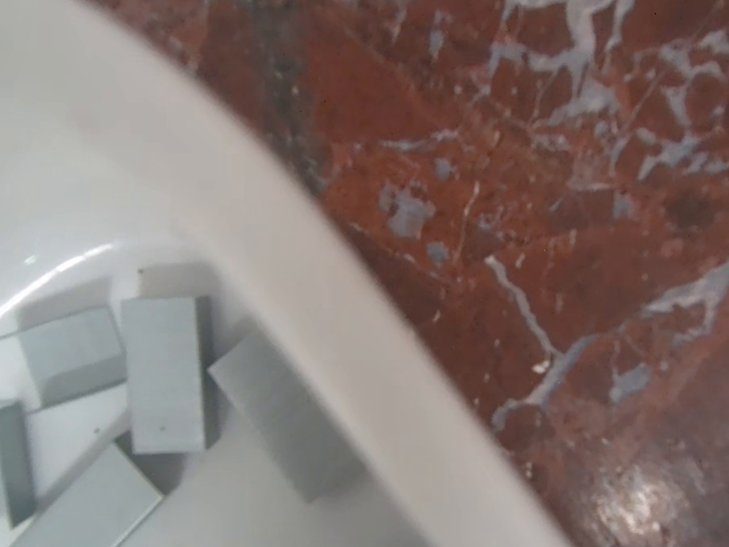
Input: Let me know the depth of the point at [61, 212].
Output: It's about 9.6 cm away.
Input: How far away does the point at [320, 68] sit from the point where this was shot?
Output: It's 9.5 cm away.
Input: How far is the point at [624, 345] from me, looking through this camera?
Output: That's 9.1 cm.
